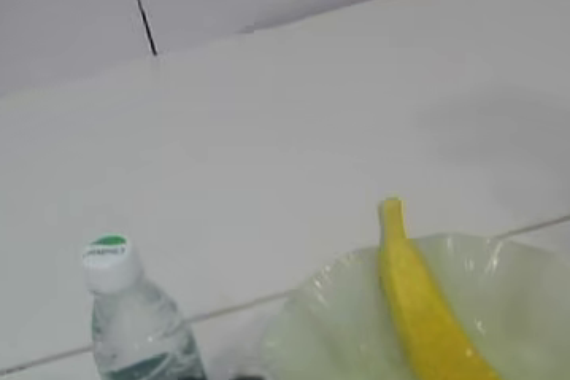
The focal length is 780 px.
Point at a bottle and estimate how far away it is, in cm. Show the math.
Position in the image: (145, 345)
Edges: (94, 354), (181, 318)
Apparent size = sqrt((181 - 94)**2 + (354 - 318)**2) = 94 px
Physical size ~ 5.1 cm
Depth = focal length * physical size / apparent size = 780 * 5.1 / 94 = 42.3 cm
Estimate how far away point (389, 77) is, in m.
0.897
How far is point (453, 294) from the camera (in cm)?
53.7
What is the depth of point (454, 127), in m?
0.774
